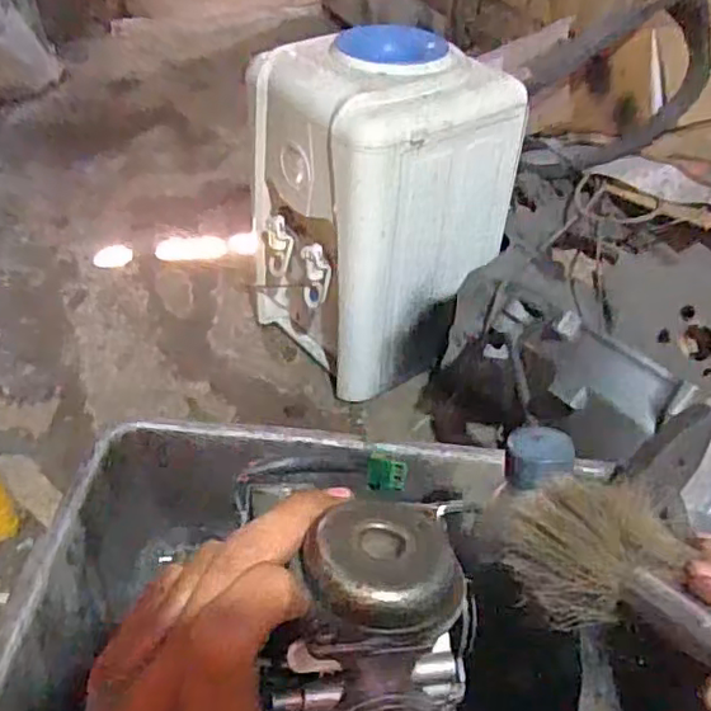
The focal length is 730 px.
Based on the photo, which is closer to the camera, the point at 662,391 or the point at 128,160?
the point at 662,391

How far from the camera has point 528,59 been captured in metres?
1.23

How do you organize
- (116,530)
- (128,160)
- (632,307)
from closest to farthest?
1. (116,530)
2. (632,307)
3. (128,160)

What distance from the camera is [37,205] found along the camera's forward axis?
5.216 feet

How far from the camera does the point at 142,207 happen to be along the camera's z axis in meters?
1.61

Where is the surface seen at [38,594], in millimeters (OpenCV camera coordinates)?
(-168, 127, 389)

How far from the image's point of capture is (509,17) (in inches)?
76.95

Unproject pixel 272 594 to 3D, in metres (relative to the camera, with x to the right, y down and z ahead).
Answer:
(-0.023, 0.067, 0.205)

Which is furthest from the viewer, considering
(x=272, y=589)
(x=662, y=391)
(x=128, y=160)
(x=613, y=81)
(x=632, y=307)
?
(x=128, y=160)

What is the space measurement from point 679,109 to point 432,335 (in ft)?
1.73

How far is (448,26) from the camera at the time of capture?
2005 mm

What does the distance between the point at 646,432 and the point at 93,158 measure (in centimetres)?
146.5

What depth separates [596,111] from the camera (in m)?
1.21

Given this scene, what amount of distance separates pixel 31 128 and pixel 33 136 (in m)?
0.03

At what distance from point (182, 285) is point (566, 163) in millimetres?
726

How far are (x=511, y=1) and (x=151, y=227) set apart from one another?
44.81 inches

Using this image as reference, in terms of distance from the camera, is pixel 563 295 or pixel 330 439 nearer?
pixel 330 439

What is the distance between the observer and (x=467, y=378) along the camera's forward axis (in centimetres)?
117.0

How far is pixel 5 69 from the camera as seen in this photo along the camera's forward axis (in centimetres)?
180.9

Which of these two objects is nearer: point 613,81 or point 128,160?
point 613,81

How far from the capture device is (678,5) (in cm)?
113.4

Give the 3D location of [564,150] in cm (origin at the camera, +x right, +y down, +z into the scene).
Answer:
(34.5, -33.9, 121.5)

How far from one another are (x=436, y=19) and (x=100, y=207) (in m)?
1.09
